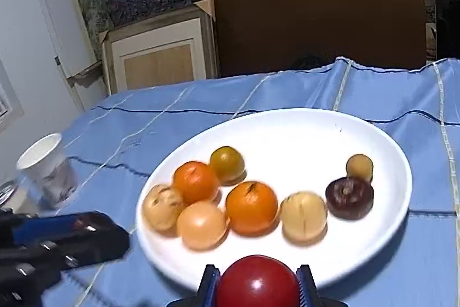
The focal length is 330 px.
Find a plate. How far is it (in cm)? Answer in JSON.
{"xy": [293, 150], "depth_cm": 36.9}
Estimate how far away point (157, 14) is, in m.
1.314
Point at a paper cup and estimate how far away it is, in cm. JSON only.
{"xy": [45, 164], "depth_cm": 34.8}
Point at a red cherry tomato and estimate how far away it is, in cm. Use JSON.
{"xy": [257, 296], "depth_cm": 10.0}
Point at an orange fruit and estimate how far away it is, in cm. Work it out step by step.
Location: (251, 202)
Opposite edges: (247, 181), (257, 234)
Size in the image = sqrt((257 - 247)^2 + (234 - 181)^2) = 54 px
Real size ≈ 4.6 cm
Distance = focal length * real size / size in the image = 330 * 4.6 / 54 = 28.1 cm
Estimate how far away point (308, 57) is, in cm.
119.2
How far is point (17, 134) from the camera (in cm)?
114.6
